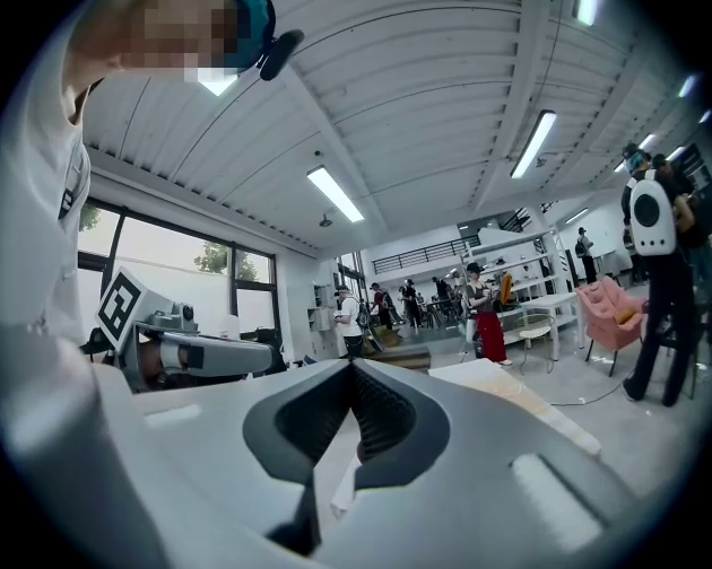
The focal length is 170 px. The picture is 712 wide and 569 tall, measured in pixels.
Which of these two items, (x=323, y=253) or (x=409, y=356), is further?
(x=323, y=253)

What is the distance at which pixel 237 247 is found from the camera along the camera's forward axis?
8.544 feet

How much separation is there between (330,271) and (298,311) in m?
1.989

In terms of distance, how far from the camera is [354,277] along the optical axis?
16.363 ft

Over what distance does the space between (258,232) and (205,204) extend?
3.235 feet

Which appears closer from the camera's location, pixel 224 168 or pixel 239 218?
pixel 224 168

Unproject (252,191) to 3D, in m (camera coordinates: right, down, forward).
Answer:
(-1.389, -1.246, 1.909)

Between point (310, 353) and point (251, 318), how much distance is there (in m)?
1.211

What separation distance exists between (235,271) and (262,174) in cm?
163.1

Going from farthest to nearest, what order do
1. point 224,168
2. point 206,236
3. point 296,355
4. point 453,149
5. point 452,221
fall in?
point 452,221 → point 296,355 → point 206,236 → point 453,149 → point 224,168

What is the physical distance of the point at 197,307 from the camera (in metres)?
1.913

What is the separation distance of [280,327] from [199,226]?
2255 millimetres

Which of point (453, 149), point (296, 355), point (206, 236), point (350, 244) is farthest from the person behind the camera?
point (350, 244)

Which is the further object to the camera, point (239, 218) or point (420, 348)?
point (420, 348)

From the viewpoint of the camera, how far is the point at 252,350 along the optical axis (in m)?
0.135

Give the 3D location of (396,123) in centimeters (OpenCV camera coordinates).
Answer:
(42.1, -165.2, 133.3)

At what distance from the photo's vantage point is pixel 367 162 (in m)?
1.842

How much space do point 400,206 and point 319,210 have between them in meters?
1.503

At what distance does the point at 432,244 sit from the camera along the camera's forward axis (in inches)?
182.78

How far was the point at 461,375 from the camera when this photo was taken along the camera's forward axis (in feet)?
2.405

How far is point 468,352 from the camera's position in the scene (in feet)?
9.008

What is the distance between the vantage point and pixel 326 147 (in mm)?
1525

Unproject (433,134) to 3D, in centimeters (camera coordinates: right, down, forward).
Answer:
(90.0, -171.2, 147.7)
